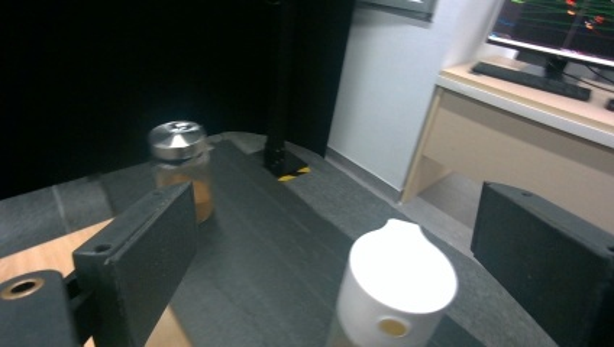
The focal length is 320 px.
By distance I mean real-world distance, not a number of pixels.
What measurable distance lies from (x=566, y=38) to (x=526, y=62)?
0.33m

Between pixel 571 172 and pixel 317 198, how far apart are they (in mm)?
1142

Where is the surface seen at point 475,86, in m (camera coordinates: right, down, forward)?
(0.740, -0.383, 1.371)

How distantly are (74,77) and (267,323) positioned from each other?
0.82 metres

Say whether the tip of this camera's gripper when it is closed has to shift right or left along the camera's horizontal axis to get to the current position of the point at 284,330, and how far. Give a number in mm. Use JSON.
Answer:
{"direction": "left", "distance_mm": 43}

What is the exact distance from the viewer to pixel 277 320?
1.628ft

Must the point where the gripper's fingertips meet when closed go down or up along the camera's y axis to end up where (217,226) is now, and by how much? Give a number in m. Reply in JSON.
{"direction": "down", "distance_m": 0.105}

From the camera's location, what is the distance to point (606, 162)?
112.0 centimetres

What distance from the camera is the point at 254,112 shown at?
1341mm

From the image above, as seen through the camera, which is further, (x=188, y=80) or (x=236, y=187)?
(x=188, y=80)

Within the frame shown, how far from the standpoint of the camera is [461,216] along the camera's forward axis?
1826 mm

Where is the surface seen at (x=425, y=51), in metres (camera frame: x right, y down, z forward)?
(0.573, -0.591, 1.518)

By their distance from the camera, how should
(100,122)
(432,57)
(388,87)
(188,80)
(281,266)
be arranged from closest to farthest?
(281,266), (100,122), (188,80), (432,57), (388,87)

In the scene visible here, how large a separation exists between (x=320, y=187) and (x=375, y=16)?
994 mm

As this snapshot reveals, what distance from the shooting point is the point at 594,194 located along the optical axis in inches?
46.18

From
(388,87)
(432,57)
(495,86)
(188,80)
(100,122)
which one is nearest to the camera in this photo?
(100,122)

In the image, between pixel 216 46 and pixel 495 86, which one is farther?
pixel 495 86

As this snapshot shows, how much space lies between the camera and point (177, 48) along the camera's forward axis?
998 millimetres

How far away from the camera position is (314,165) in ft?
6.93

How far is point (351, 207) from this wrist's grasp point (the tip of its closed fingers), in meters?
1.69

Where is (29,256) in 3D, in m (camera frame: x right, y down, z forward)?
(-0.538, 0.162, 0.607)

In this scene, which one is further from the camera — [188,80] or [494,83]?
[494,83]

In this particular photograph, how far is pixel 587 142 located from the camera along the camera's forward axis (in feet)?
3.75

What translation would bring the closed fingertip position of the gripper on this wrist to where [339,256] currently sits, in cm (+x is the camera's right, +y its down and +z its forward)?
(5.7, 16.0, 51.7)

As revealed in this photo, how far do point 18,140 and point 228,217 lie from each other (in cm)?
60.4

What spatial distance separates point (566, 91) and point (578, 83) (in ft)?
0.69

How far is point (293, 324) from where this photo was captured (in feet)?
1.62
